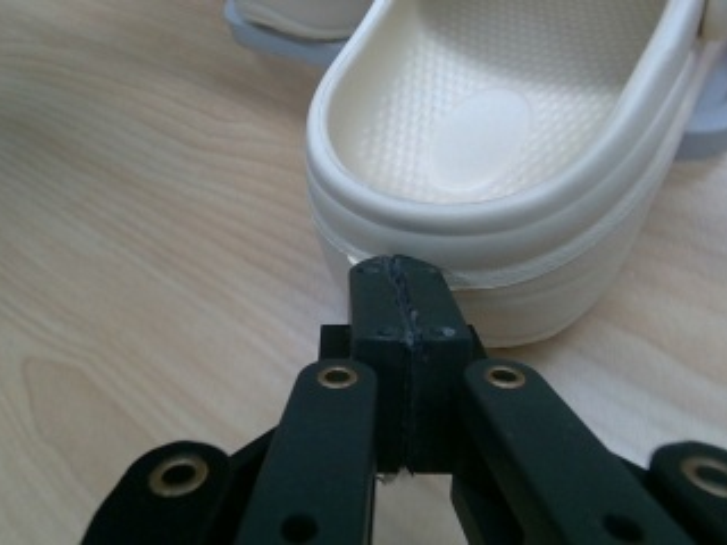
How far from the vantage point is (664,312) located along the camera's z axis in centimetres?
14.2

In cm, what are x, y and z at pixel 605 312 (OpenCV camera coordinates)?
(7.0, 1.2, 14.5)

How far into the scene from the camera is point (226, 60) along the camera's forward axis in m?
0.25

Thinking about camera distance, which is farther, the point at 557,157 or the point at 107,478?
the point at 107,478

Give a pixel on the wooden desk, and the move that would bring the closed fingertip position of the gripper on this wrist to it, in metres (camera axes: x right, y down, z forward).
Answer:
(76, 228), offset (-0.128, -0.025, 0.094)

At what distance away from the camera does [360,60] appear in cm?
12.8

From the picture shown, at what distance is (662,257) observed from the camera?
0.496 ft

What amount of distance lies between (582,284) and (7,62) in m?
0.35

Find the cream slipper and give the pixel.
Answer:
[505,137]

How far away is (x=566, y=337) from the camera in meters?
0.14

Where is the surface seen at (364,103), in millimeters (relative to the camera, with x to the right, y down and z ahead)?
(0, -46, 133)

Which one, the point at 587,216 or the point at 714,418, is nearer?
the point at 587,216

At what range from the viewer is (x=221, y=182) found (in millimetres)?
204

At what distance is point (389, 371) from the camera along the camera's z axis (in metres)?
0.08

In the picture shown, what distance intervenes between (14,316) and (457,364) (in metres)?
0.19

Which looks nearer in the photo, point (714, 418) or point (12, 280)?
point (714, 418)

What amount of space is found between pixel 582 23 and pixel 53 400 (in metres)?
0.20

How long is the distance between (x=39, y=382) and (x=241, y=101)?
0.479 ft

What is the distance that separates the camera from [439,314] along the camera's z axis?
0.266 feet
